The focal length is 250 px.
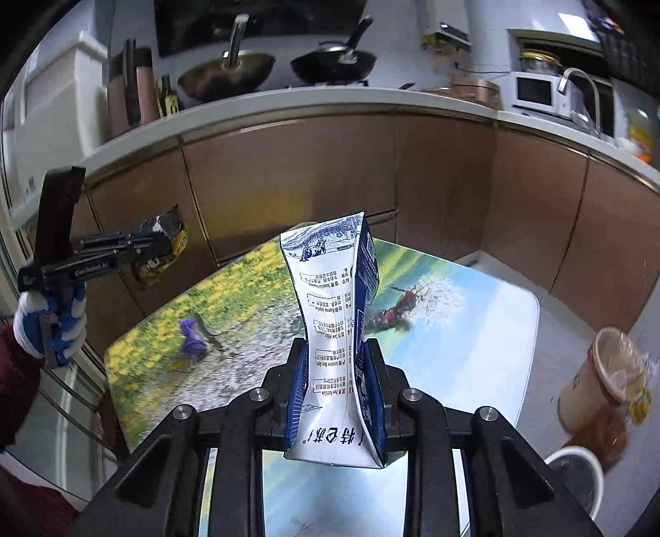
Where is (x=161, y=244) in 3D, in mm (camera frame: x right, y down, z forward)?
(-177, -38, 215)

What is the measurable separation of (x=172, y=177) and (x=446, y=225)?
95.0 cm

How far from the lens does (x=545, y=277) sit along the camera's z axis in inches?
33.18

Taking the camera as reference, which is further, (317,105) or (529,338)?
(317,105)

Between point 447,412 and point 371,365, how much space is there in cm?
3.7

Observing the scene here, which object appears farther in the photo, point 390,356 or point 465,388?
point 390,356

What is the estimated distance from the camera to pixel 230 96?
589mm

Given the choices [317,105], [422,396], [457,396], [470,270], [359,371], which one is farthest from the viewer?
[317,105]

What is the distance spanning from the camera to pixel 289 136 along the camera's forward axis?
52.0 cm

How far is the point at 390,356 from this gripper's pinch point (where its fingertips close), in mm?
200

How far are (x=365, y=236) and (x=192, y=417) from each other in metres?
0.115

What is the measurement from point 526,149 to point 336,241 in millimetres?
1108

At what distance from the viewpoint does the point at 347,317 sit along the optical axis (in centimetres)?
10.9

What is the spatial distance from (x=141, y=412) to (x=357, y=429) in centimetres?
34.2

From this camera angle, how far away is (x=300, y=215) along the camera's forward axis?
646 millimetres

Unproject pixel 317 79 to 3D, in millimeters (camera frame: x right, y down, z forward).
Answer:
(-61, -724, 698)

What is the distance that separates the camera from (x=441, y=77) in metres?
1.110

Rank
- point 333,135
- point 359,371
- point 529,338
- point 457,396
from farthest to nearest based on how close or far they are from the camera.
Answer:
point 333,135 > point 529,338 > point 457,396 > point 359,371

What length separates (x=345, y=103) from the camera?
20.69 inches

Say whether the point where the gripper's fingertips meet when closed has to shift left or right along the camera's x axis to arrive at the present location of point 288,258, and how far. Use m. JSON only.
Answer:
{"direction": "left", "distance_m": 0.025}

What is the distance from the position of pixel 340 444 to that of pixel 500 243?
49.85 inches

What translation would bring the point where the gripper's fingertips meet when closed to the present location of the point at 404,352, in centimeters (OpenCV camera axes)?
(8.8, 5.4, 18.1)

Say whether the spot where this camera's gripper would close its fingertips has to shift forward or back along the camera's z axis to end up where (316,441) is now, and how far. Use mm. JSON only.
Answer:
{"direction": "back", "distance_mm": 44}

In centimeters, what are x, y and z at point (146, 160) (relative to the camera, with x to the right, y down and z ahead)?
(-40.4, -26.0, 38.8)

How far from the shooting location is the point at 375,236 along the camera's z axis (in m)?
0.800

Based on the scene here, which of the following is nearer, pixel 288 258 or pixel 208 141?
pixel 288 258

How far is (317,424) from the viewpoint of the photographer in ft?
0.298
